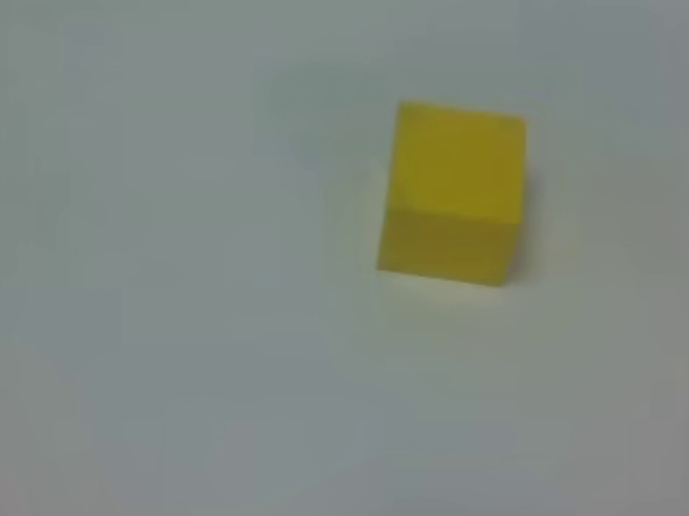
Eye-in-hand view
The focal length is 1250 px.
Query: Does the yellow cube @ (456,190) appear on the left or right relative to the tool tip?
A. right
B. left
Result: A
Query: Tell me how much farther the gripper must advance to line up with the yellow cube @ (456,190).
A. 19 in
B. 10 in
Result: B
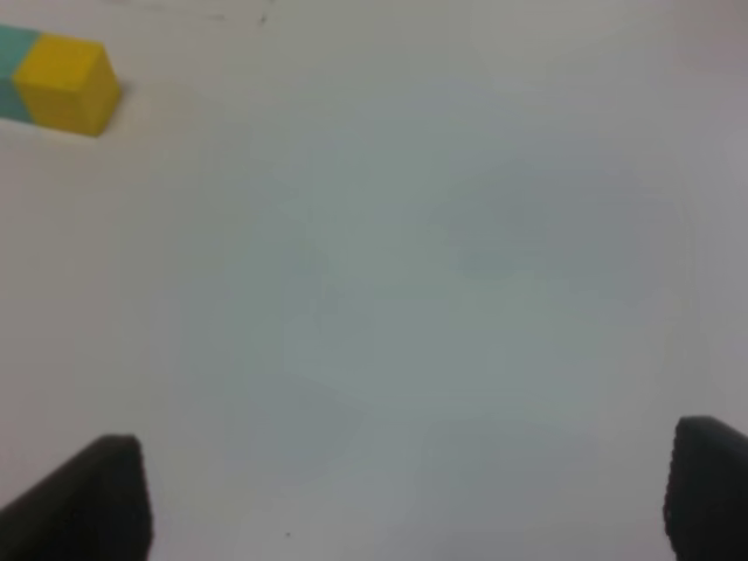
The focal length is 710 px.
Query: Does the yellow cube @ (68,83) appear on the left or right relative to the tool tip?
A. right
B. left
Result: B
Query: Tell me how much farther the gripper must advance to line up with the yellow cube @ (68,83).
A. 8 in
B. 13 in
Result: B
